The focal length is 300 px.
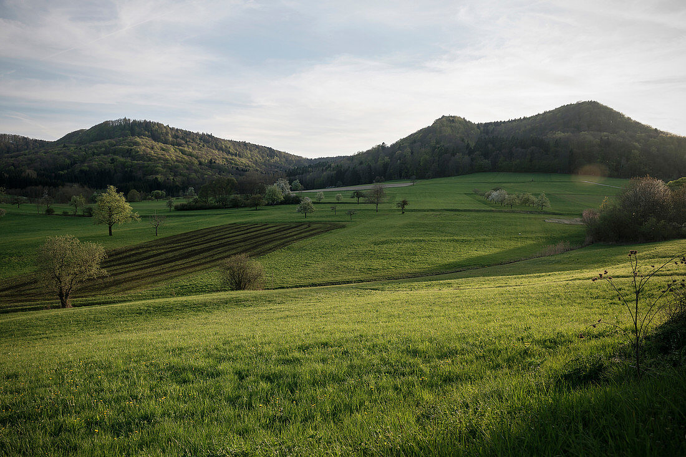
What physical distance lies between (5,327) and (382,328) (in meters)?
28.7

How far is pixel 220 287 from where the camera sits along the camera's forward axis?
3766cm

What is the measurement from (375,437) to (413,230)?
6662 cm

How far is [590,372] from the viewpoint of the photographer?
4.95 m

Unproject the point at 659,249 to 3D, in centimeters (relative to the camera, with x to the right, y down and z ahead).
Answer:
(3019, 202, 2834)

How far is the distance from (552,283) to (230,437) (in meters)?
21.2

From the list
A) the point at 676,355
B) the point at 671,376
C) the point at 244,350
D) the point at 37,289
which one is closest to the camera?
the point at 671,376

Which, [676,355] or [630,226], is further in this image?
[630,226]

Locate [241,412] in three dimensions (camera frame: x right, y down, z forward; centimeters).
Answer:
(-177, 319, 516)

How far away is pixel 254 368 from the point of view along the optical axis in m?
7.42

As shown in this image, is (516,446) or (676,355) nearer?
(516,446)

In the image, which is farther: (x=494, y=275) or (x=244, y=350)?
(x=494, y=275)

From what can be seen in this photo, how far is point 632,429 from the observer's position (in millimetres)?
2762

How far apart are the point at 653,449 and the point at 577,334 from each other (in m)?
6.10

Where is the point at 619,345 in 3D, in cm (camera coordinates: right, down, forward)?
(555, 235, 596)

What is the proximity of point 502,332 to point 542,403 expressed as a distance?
5353 mm

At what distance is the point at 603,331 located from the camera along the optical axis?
7.44m

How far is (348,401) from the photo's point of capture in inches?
203

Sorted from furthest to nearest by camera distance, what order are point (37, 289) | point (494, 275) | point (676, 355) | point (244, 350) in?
point (37, 289)
point (494, 275)
point (244, 350)
point (676, 355)

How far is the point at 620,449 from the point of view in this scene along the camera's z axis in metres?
2.68

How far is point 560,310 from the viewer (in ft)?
37.8

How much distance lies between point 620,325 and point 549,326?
163cm

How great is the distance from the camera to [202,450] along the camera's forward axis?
410 centimetres
